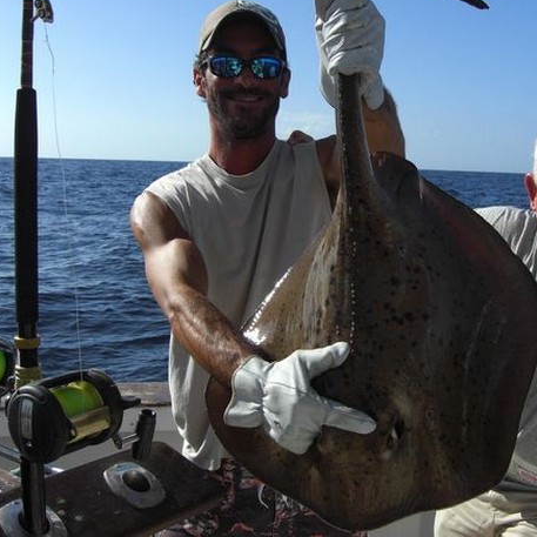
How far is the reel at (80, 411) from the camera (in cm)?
119.0
